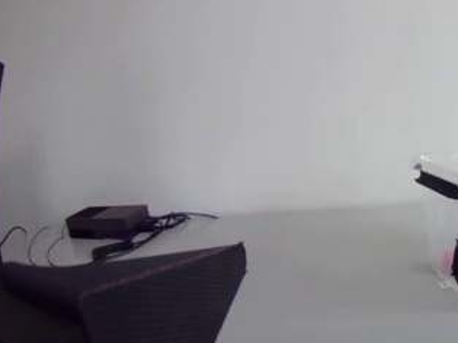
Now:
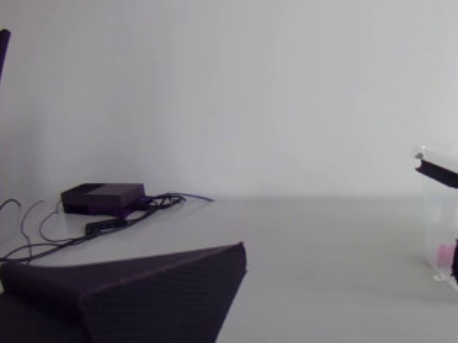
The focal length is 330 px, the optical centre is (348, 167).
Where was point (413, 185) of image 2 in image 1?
[414, 192]
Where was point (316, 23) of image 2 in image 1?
[308, 36]
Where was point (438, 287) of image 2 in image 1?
[443, 294]
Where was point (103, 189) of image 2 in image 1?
[108, 213]
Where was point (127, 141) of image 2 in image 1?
[128, 163]
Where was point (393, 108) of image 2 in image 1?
[390, 115]
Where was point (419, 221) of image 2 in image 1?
[422, 227]
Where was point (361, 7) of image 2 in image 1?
[352, 17]
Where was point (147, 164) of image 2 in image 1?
[149, 186]
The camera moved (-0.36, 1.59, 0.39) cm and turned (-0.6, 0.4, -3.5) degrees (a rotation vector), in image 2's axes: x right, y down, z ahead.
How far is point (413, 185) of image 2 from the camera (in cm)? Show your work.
Same point in image 1: (414, 192)
Lens distortion: small
Without the rotation = (414, 192) rotated by (0.6, -0.4, 3.5) degrees = (410, 192)
Parallax in y = 192 - 185 = 7 px, too small to triangulate
Depth ≈ 82.8 cm
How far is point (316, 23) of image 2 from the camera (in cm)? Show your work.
Same point in image 1: (308, 36)
Lens distortion: too large to triangulate
Depth ≈ 74.0 cm
